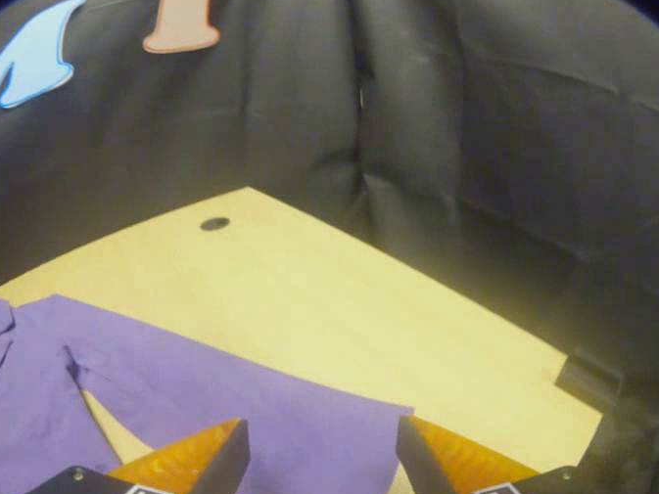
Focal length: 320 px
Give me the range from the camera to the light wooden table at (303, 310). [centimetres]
approx. 27.2cm
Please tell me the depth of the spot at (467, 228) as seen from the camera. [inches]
approx. 22.0in
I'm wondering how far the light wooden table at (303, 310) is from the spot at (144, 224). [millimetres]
approx. 366mm
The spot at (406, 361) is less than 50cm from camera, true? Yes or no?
yes
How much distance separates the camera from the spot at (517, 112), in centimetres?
approx. 40.7cm
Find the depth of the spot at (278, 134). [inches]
approx. 24.2in
